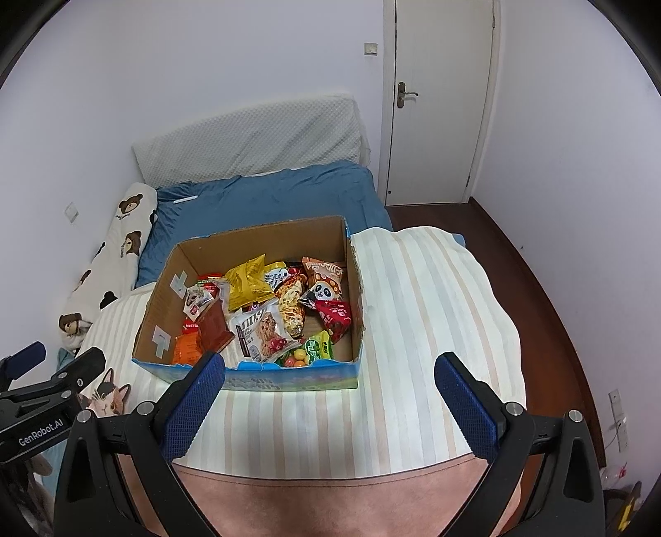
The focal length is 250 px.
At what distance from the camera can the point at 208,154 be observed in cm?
154.2

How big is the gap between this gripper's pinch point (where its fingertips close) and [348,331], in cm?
29.5

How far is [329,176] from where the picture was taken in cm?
174.4

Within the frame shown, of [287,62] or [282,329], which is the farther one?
[287,62]

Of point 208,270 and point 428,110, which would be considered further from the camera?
point 428,110

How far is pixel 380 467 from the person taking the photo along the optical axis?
0.948 feet

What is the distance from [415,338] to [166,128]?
1979mm

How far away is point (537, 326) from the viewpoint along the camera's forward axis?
119.7cm

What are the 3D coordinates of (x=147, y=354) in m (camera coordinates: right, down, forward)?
(-0.316, 0.130, 0.352)

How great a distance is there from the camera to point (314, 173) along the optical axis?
5.796 ft

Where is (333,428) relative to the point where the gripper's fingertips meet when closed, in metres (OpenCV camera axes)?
(0.007, 0.182, 0.202)

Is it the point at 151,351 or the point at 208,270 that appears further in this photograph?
the point at 208,270

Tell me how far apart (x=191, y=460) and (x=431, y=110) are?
225.5 centimetres

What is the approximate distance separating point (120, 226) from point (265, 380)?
147.7cm

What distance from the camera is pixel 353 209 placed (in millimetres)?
1536

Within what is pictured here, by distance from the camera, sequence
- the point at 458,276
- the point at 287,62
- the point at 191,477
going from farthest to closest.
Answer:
the point at 287,62, the point at 458,276, the point at 191,477

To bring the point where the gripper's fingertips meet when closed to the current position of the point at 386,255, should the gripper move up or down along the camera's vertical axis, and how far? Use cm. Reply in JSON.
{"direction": "up", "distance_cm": 8.6}

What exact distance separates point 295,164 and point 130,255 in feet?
4.41

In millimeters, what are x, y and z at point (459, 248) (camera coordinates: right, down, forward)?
(308, -73, 536)

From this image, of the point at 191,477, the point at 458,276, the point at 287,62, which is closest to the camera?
the point at 191,477

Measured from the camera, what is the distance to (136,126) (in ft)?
3.90

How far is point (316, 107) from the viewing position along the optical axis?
59.60 inches

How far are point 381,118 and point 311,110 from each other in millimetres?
561

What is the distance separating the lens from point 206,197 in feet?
5.17

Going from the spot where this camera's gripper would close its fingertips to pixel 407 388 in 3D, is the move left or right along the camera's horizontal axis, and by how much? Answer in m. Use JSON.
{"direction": "right", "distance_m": 0.120}

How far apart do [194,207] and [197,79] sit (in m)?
0.93

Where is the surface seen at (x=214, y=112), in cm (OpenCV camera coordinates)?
(-78.9, -117.0, 137.1)
